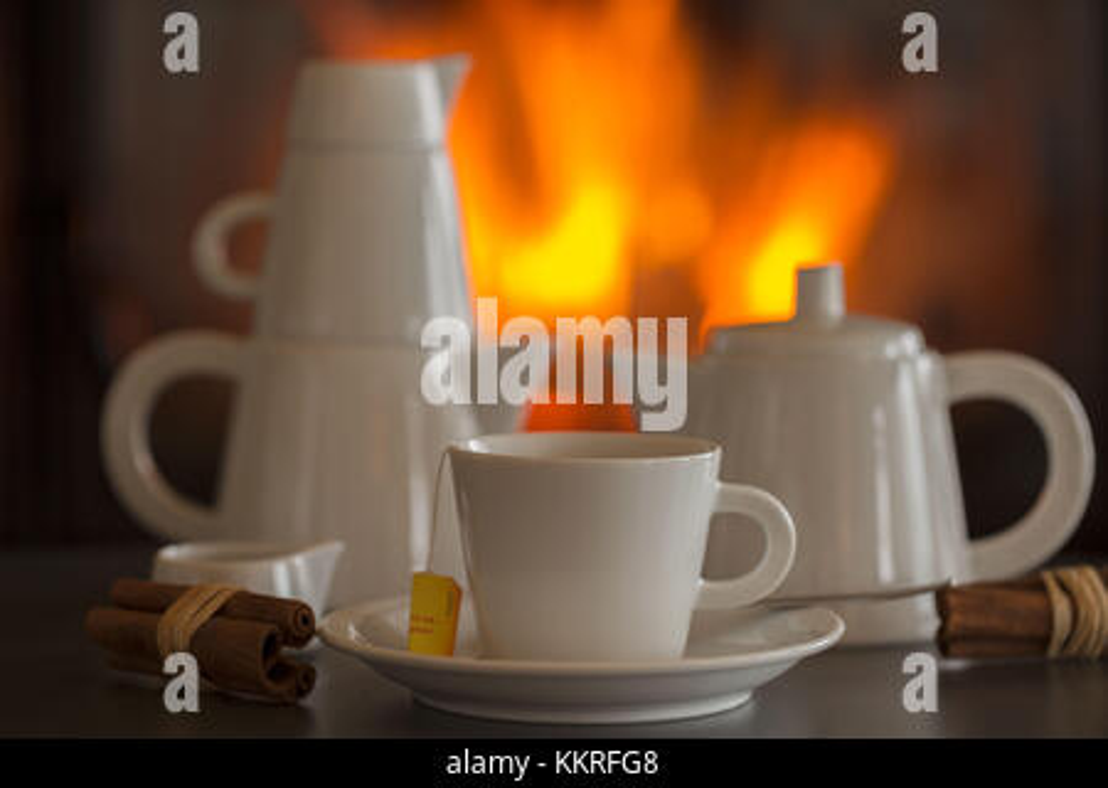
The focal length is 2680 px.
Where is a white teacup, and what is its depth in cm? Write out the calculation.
Pixel: (602, 542)
Opposite edges: (464, 538), (794, 547)
Size in the image = sqrt((794 - 464)^2 + (547 - 538)^2) = 330 px
Real size ≈ 9.6 cm
Depth = focal length * real size / size in the image = 2680 * 9.6 / 330 = 78.0 cm
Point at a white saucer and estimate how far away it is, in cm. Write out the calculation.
Pixel: (589, 683)
Opposite edges: (328, 643), (840, 634)
Size in the image = sqrt((840 - 328)^2 + (643 - 634)^2) = 512 px
Real size ≈ 14.7 cm
Depth = focal length * real size / size in the image = 2680 * 14.7 / 512 = 76.9 cm
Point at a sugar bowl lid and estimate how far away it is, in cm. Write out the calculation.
Pixel: (818, 326)
Opposite edges: (710, 333), (917, 328)
Size in the image = sqrt((917 - 710)^2 + (333 - 328)^2) = 207 px
Real size ≈ 7.0 cm
Depth = focal length * real size / size in the image = 2680 * 7.0 / 207 = 90.6 cm
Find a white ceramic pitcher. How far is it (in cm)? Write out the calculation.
Pixel: (326, 336)
Opposite edges: (277, 538), (390, 65)
Size in the image = sqrt((390 - 277)^2 + (538 - 65)^2) = 486 px
Real size ≈ 17.7 cm
Depth = focal length * real size / size in the image = 2680 * 17.7 / 486 = 97.6 cm
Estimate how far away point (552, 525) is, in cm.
77.5
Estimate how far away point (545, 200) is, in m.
1.22
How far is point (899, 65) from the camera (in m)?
1.21
